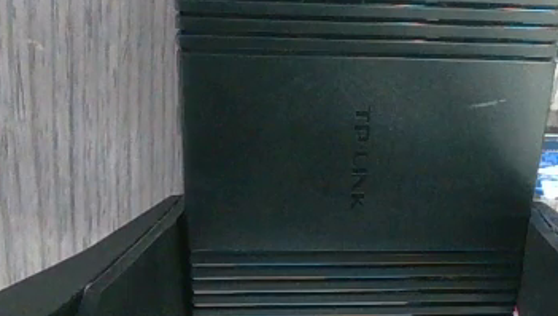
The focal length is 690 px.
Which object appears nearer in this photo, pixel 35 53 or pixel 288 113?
pixel 288 113

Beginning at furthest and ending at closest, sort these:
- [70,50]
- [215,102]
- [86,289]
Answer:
[70,50]
[215,102]
[86,289]

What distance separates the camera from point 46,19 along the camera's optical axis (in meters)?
0.139

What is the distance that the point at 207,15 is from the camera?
0.112m

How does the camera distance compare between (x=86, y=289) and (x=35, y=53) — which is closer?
(x=86, y=289)

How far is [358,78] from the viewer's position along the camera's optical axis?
116mm

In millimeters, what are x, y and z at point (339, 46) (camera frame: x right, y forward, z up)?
(10, 113, 19)

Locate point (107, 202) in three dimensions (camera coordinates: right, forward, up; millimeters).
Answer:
(-37, 157, -10)

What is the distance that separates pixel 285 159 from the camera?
123 mm

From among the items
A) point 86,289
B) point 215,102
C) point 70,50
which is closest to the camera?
point 86,289

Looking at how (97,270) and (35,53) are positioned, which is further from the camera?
(35,53)

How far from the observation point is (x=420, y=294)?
0.134 meters

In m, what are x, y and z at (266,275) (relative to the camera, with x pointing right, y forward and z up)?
(-0.002, 0.133, -0.022)

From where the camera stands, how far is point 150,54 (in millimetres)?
142

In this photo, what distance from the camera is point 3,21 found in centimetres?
14.0

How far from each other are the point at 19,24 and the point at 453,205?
0.091 meters

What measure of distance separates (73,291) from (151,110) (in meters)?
0.059

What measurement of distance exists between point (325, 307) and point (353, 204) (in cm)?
2.3

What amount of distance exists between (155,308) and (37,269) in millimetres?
60

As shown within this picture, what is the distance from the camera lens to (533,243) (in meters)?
0.120

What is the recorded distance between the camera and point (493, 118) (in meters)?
0.118

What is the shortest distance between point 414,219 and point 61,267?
0.061 meters

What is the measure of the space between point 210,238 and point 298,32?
0.042 meters
